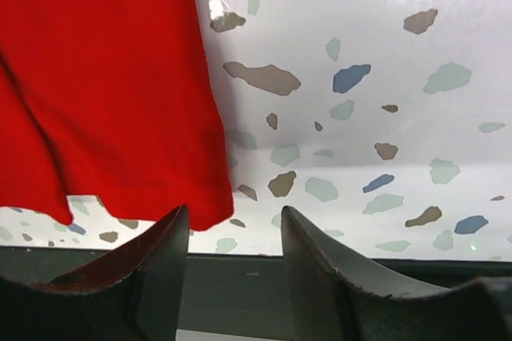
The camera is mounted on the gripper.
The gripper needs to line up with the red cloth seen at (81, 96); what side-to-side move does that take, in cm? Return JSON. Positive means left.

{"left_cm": 7.1}

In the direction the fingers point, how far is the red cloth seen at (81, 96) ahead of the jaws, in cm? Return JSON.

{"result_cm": 4.8}

